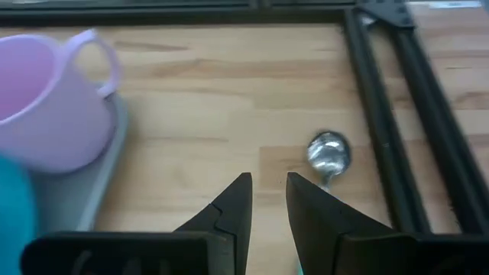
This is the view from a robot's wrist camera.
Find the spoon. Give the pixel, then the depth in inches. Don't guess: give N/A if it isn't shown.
(328, 153), 9 inches
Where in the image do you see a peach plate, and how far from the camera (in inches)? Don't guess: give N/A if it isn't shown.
N/A
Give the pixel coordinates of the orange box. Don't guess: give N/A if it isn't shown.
N/A
